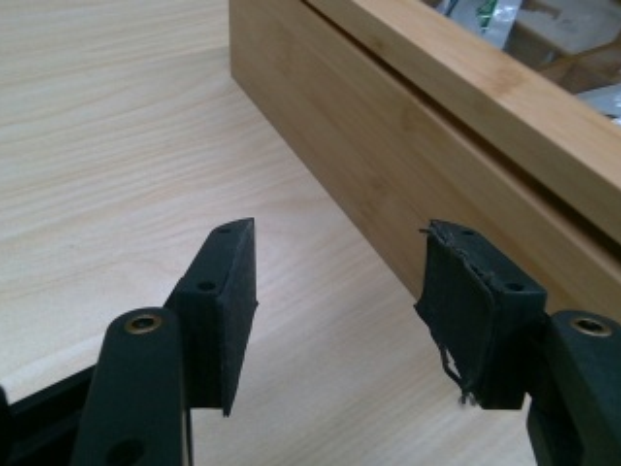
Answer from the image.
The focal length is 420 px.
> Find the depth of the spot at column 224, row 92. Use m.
0.25
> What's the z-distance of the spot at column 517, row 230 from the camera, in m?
0.12
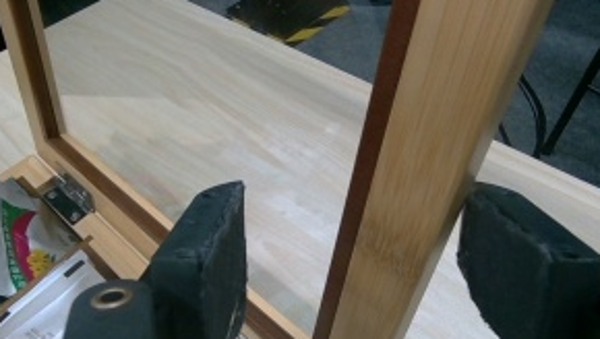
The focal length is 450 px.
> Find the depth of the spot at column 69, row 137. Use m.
0.24
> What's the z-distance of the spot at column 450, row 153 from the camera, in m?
0.08
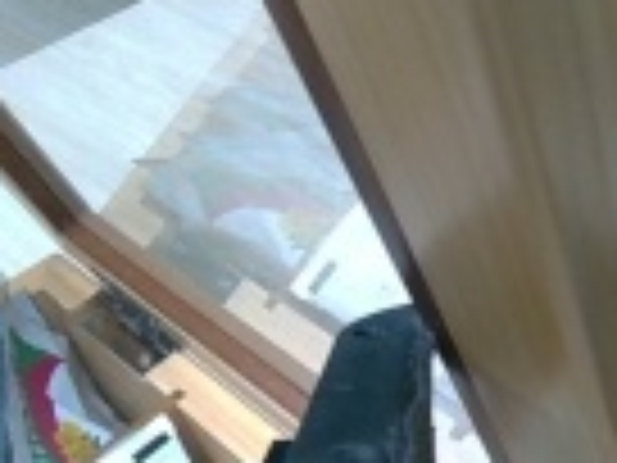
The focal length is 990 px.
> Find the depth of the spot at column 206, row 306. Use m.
0.26
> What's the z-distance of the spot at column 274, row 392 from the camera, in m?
0.24
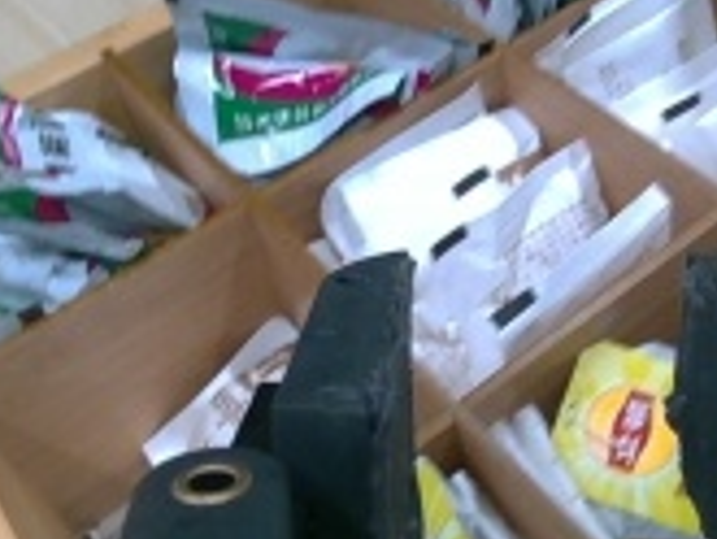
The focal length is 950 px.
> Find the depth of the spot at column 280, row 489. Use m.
0.07
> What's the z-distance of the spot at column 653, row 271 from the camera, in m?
0.17
